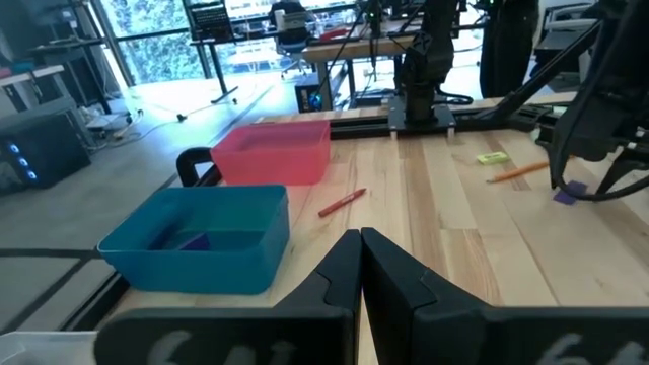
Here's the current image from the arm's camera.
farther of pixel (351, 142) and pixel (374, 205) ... Pixel (351, 142).
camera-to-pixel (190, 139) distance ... 3.0 metres.
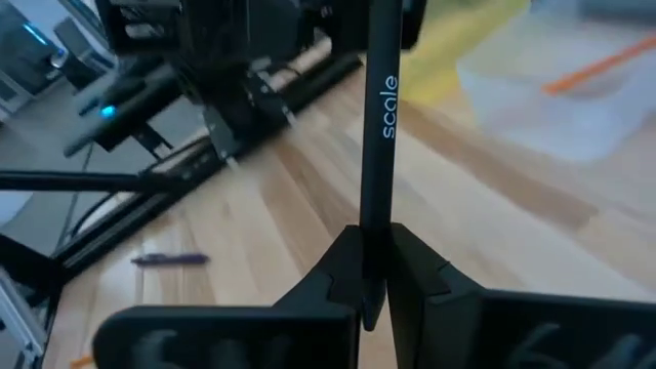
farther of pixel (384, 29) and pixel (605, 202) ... Pixel (605, 202).
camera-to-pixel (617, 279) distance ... 0.2 metres.
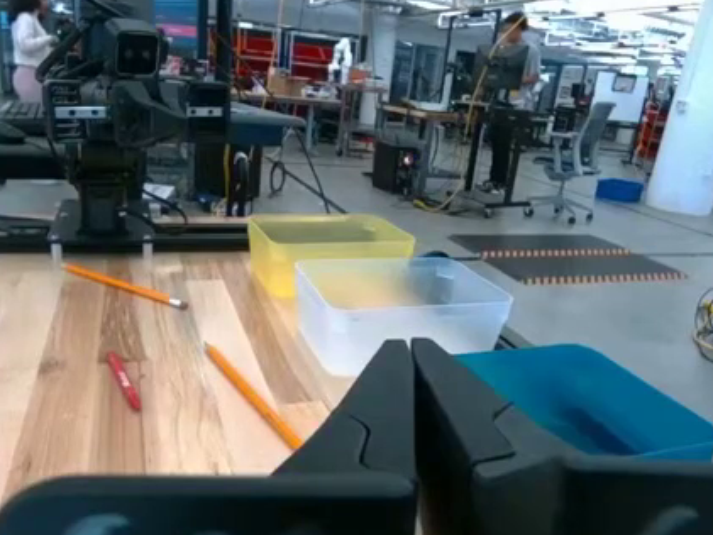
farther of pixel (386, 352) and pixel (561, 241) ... Pixel (561, 241).
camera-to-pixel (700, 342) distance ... 2.9 metres.
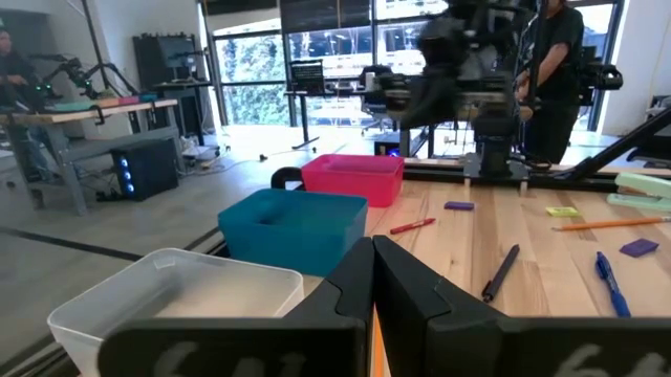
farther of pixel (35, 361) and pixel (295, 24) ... Pixel (295, 24).
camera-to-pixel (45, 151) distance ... 2.9 metres.
